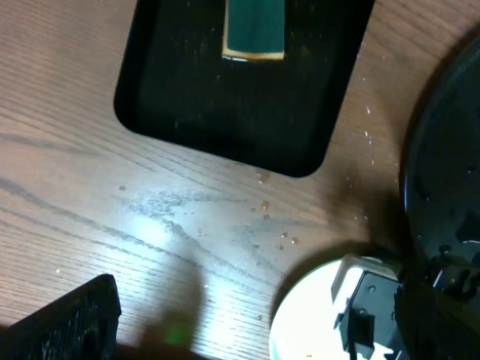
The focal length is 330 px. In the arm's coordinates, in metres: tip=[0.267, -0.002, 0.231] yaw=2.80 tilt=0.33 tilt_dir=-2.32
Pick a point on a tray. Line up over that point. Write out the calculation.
Tray: pixel (249, 112)
Going straight down, the gripper lands at: (224, 172)
Offset right in the picture ≈ 0.023 m
Offset up in the picture ≈ 0.059 m
Picture right, in the arm's axes = (cos(yaw), sin(yaw)) = (cos(2.80), sin(2.80)) = (-0.942, 0.335)
Picture up, in the arm's axes = (-sin(yaw), cos(yaw)) = (-0.335, -0.942)
Move = offset right × picture right + offset up × picture up = 0.023 × (-0.942, 0.335) + 0.059 × (-0.335, -0.942) = (-0.041, -0.048) m
Target = tip + move = (0.267, -0.002) + (-0.041, -0.048) = (0.226, -0.050) m
Length of the move = √((-0.041)² + (-0.048)²) = 0.063 m
Lined up before the move (within 0.02 m)? 0.063 ≥ 0.02, so no
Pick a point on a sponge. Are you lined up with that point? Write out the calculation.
Sponge: pixel (253, 25)
Going straight down, the gripper lands at: (224, 172)
Offset right in the picture ≈ 0.023 m
Offset up in the picture ≈ 0.131 m
Picture right, in the arm's axes = (cos(yaw), sin(yaw)) = (cos(2.80), sin(2.80)) = (-0.942, 0.335)
Picture up, in the arm's axes = (-sin(yaw), cos(yaw)) = (-0.335, -0.942)
Move = offset right × picture right + offset up × picture up = 0.023 × (-0.942, 0.335) + 0.131 × (-0.335, -0.942) = (-0.066, -0.116) m
Target = tip + move = (0.267, -0.002) + (-0.066, -0.116) = (0.201, -0.118) m
Length of the move = √((-0.066)² + (-0.116)²) = 0.133 m
Lined up (within 0.02 m)? 0.133 ≥ 0.02, so no
